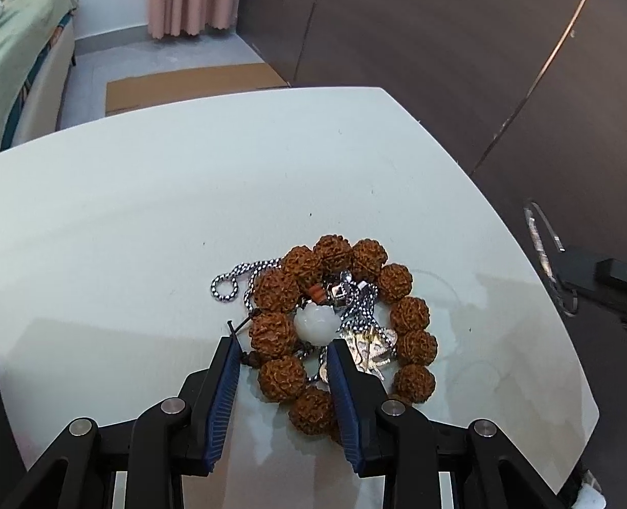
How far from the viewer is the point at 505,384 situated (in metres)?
0.144

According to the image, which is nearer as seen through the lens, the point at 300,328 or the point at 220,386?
the point at 220,386

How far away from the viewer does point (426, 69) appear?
577 mm

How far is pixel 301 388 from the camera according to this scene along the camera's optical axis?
0.109 metres

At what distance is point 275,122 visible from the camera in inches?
8.19

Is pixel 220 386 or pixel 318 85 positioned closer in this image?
pixel 220 386

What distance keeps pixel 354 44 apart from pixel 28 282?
2.948ft

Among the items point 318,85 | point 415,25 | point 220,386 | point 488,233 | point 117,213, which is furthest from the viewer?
point 318,85

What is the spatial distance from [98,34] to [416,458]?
5.727 ft

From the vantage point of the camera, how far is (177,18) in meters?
1.016

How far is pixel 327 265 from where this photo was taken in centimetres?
13.8

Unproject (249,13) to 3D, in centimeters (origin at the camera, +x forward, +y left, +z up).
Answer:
(114.3, 26.3, 114.3)

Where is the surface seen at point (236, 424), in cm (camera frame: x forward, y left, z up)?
(10.6, 2.9, -6.6)

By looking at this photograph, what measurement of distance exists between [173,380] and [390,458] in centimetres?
8.6

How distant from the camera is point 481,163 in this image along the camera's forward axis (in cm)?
54.9

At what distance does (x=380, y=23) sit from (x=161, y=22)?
40.01 inches

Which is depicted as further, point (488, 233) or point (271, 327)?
point (488, 233)

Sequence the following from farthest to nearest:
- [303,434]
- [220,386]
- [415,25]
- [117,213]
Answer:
[415,25], [117,213], [303,434], [220,386]

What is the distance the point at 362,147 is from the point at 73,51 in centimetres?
154.0

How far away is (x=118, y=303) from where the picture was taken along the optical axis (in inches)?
4.57

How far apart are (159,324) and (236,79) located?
1.169 meters

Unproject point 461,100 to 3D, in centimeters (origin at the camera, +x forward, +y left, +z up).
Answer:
(53.5, -30.7, 31.2)

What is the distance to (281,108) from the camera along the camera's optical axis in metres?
0.219
